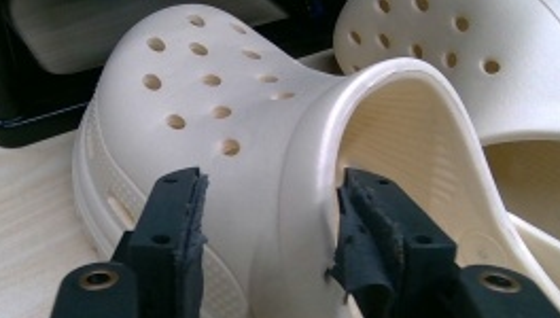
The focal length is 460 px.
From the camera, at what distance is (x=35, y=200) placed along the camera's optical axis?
7.64 inches

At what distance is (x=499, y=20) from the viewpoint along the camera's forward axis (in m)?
0.204

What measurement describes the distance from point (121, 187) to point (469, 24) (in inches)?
6.41

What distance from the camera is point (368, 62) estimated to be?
0.856 feet

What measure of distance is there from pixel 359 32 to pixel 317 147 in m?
0.172

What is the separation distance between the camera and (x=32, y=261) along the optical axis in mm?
174

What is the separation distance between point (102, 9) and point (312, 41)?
14.8 centimetres

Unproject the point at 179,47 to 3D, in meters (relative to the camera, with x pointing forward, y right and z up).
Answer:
(0.181, -0.040, 0.044)

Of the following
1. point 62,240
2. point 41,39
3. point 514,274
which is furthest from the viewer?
point 41,39

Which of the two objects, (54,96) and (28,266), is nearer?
(28,266)

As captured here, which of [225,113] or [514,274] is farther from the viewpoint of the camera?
[225,113]

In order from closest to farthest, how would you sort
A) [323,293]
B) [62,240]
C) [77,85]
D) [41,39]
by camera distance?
[323,293]
[62,240]
[77,85]
[41,39]

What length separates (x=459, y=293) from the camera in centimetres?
7.1

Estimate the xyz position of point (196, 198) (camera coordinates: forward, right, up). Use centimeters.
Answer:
(9.1, -1.7, -0.8)

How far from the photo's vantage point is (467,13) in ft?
0.698

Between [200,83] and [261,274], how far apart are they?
0.279ft

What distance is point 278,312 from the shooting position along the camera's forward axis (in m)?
0.102

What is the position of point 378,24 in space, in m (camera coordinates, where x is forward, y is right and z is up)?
(0.247, 0.050, 0.069)

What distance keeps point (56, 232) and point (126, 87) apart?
0.233ft

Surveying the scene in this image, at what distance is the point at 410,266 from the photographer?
0.243ft

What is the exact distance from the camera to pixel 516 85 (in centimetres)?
19.4

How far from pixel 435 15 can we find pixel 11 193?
8.24 inches
